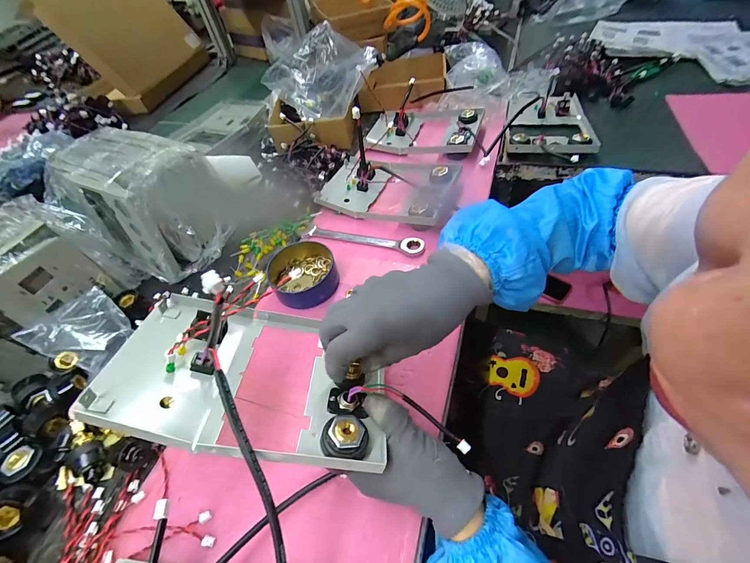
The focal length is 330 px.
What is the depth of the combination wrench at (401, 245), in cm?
53.2
